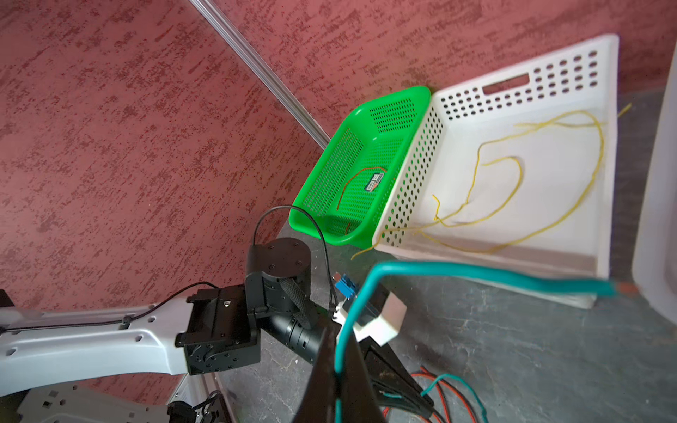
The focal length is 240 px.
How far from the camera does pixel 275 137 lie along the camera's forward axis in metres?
0.802

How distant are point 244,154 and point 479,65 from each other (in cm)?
63.2

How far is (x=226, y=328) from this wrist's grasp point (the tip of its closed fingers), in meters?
0.216

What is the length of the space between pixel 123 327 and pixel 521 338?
0.435 metres

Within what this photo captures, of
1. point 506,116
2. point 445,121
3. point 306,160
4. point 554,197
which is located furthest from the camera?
point 306,160

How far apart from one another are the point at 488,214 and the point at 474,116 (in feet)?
0.703

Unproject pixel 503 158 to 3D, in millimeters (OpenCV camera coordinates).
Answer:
(287, -77, 402)

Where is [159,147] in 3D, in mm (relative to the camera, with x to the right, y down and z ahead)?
(-448, -142, 609)

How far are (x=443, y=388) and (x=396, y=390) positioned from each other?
0.108 meters

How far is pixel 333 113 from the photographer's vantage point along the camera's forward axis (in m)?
0.768

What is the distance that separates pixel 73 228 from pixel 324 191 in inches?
22.38

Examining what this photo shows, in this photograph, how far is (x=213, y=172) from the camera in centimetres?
69.2

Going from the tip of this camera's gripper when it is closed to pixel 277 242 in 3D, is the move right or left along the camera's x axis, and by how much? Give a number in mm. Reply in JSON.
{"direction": "left", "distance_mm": 68}

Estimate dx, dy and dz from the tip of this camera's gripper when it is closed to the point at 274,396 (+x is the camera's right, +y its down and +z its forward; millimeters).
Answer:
(-113, 284, 355)

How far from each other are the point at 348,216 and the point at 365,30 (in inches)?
14.51

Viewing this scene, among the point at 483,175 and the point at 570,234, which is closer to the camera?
the point at 570,234

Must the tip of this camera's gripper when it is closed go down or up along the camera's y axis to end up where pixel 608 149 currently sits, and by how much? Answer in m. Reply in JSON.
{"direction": "up", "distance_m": 0.106}

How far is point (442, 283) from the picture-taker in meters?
0.363

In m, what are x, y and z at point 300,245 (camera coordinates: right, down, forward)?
(-0.040, 0.042, 0.282)

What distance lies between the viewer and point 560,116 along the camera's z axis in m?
0.374

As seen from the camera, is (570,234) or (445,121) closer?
(570,234)

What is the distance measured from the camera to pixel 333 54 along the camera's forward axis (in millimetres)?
569

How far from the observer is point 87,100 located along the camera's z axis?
521 millimetres

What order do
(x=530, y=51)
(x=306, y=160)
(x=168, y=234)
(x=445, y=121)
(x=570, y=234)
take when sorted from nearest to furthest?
(x=570, y=234), (x=530, y=51), (x=445, y=121), (x=168, y=234), (x=306, y=160)

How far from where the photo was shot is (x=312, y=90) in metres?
0.724

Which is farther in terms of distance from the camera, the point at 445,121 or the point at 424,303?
the point at 445,121

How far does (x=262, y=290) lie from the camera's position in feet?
0.820
